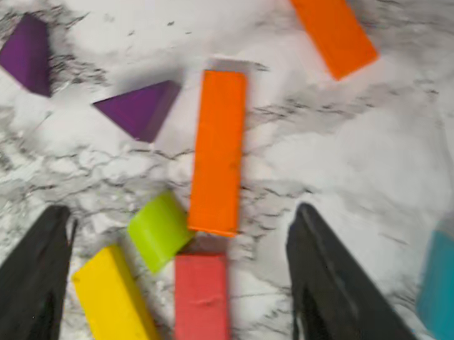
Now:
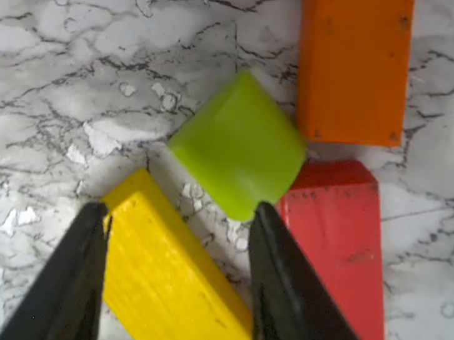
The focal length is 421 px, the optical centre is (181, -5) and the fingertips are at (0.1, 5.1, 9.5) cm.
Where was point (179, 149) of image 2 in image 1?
[128, 226]
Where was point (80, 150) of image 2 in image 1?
[88, 229]
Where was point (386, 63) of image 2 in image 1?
[226, 188]
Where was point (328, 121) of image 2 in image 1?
[198, 218]
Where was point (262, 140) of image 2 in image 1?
[163, 222]
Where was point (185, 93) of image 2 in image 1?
[140, 202]
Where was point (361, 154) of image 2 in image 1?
[229, 248]
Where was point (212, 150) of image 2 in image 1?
[142, 230]
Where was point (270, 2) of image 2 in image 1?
[183, 155]
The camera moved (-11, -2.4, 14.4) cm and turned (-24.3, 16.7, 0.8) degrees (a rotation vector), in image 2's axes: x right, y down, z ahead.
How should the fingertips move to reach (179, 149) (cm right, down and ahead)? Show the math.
Same point in image 1: (128, 226)
Lens distortion: small
Corrected for the turn = (128, 226) rotated by (24.3, -16.7, -0.8) degrees = (11, 37)
Parallax in x = 11 - 179 = -168 px
Pixels from centre = 11 - 181 = -170 px
Depth = (focal length * move right - pixels from centre * move ahead) / parallax = (421 * (-11) - (-170) * 14.4) / (-168) = (-4631 - (-2448)) / (-168) = -2183 / (-168) = 13.0 cm
Right of the camera: about 0.0 cm
Down from the camera: about 4.4 cm
Offset = (right, down, depth) - fingertips = (0.0, 4.4, 13.0) - (0.1, 5.1, 9.5) = (-0.1, -0.7, 3.5) cm
Between the fingers? no
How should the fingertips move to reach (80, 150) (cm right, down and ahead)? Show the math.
Same point in image 1: (88, 229)
Lens distortion: small
Corrected for the turn = (88, 229) rotated by (24.3, -16.7, -0.8) degrees = (-30, 44)
Parallax in x = -30 - 80 = -110 px
Pixels from centre = -30 - 181 = -211 px
Depth = (focal length * move right - pixels from centre * move ahead) / parallax = (421 * (-11) - (-211) * 14.4) / (-110) = (-4631 - (-3038.4)) / (-110) = -1592.6 / (-110) = 14.5 cm
Right of the camera: about -3.5 cm
Down from the camera: about 5.0 cm
Offset = (right, down, depth) - fingertips = (-3.5, 5.0, 14.5) - (0.1, 5.1, 9.5) = (-3.6, -0.1, 5.0) cm
Between the fingers? no
